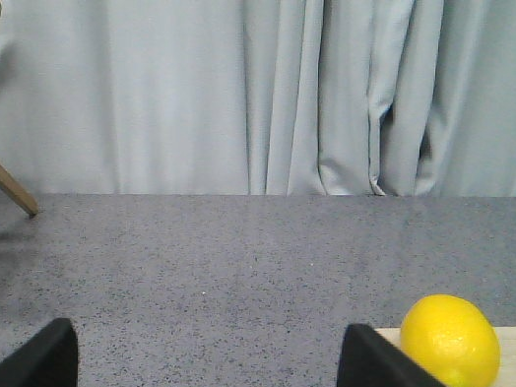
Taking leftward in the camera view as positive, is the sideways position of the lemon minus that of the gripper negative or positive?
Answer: negative
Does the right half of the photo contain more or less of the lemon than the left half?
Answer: more
